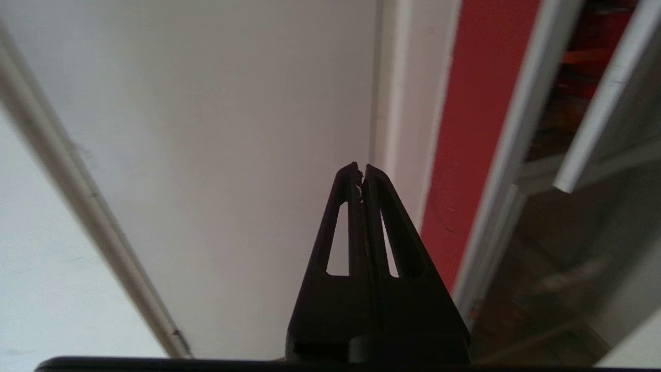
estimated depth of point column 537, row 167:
57.1 cm
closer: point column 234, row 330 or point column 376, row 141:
Point column 376, row 141
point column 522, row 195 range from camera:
59.4 cm
